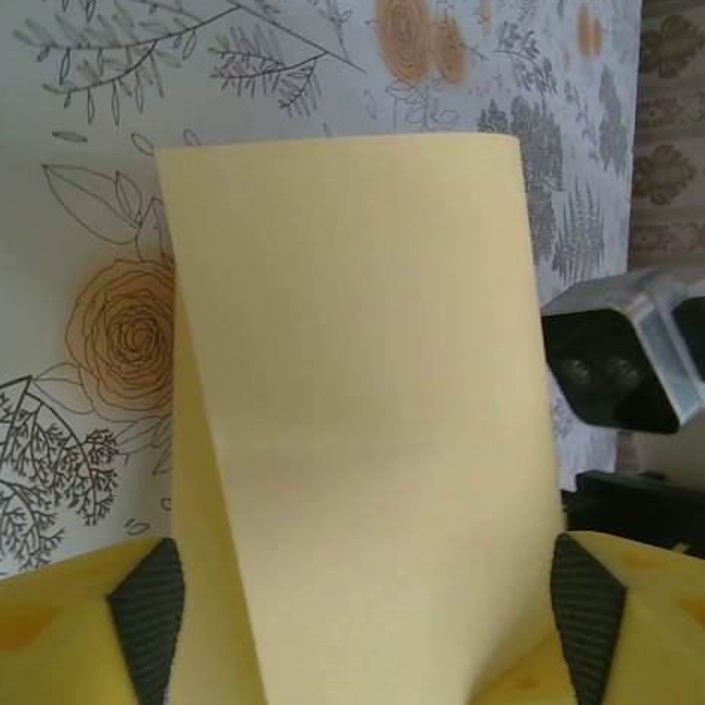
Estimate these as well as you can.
The yellow paper at (357, 272) sits 10.6 centimeters from the camera.
Centering the claw on the yellow paper at (357, 272) means moving it 0.1 centimeters to the left and 3.8 centimeters up.
